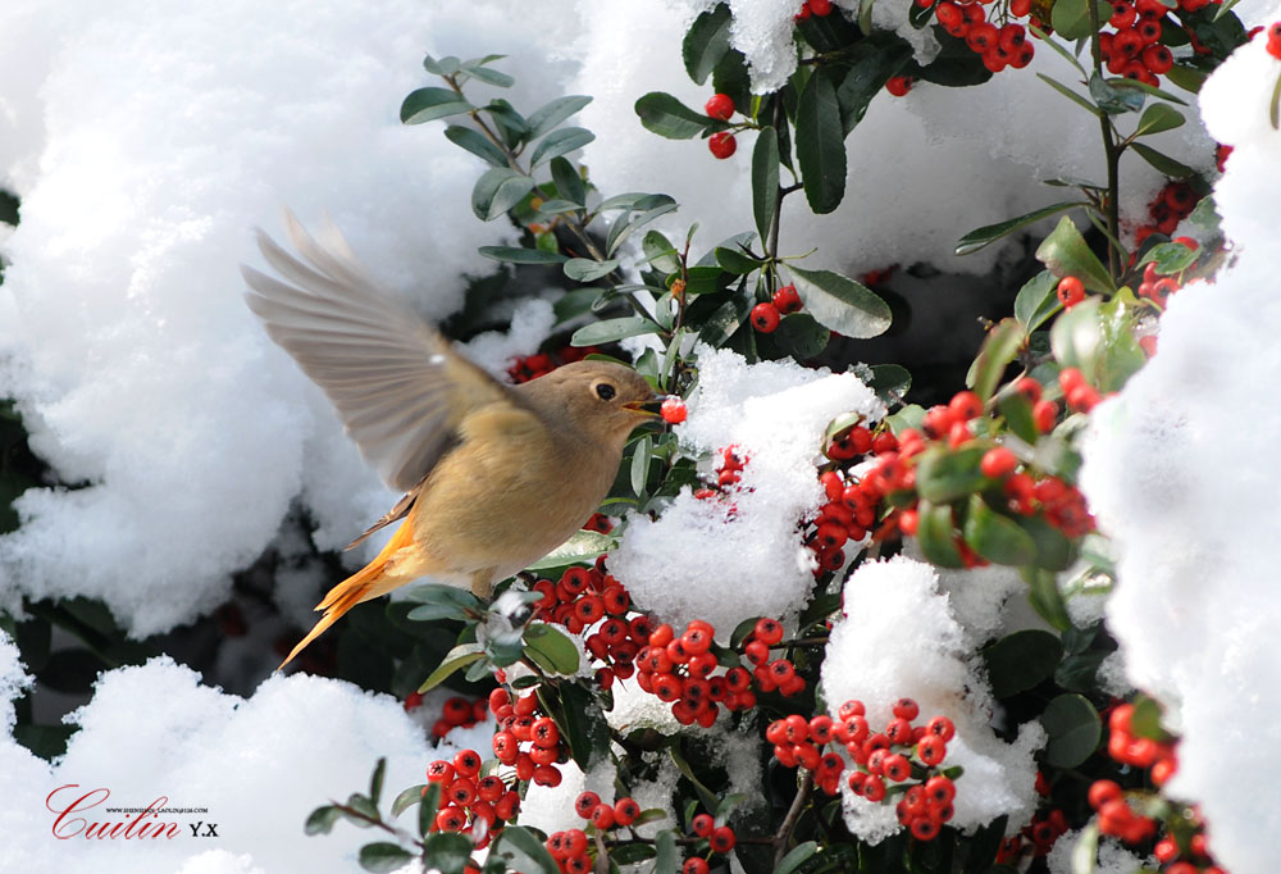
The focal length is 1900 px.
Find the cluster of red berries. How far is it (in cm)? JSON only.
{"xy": [896, 763], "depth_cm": 46.1}
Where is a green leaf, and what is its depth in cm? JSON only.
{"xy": [820, 145], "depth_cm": 57.8}
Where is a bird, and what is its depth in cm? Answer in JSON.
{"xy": [445, 428], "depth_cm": 57.8}
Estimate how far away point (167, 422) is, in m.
0.67
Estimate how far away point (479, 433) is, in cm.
57.4
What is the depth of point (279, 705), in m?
0.63
